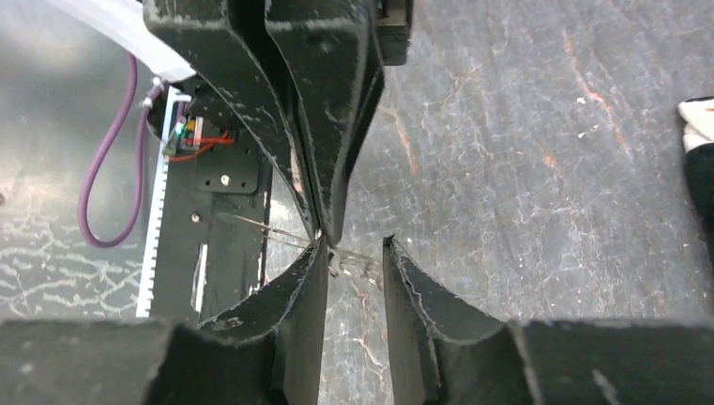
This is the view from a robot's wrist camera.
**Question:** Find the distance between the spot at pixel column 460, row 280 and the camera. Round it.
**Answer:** 46cm

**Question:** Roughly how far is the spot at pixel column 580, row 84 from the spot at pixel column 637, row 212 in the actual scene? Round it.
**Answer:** 18cm

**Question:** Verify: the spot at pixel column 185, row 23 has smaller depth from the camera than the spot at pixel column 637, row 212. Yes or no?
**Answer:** yes

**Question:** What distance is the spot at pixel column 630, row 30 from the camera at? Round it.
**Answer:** 54cm

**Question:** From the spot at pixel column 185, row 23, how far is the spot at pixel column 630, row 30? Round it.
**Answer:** 63cm

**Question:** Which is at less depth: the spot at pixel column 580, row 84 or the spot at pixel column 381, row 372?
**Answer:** the spot at pixel column 381, row 372

